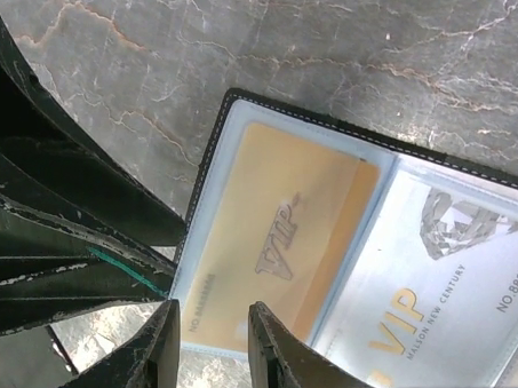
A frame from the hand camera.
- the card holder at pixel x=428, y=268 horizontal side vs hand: Right
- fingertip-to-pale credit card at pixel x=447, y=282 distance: 8.1 centimetres
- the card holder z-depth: 15.5 centimetres
